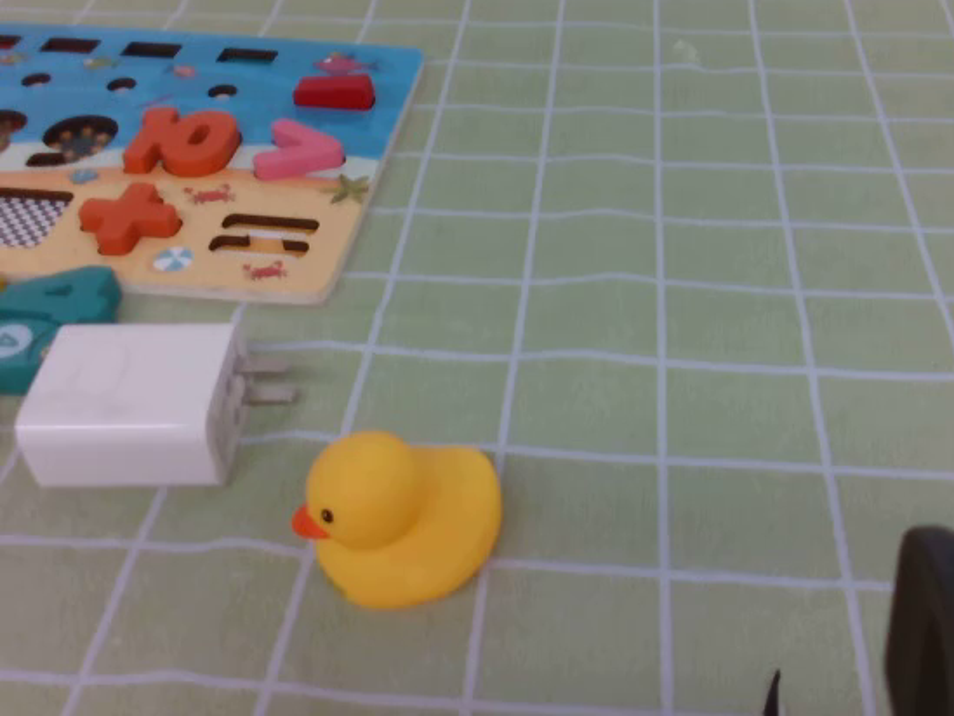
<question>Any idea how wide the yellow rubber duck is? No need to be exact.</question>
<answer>Around 5 cm</answer>
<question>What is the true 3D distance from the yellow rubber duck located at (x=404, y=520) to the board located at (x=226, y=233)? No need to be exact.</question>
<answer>Around 17 cm</answer>
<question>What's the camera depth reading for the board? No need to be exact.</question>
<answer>Around 39 cm</answer>
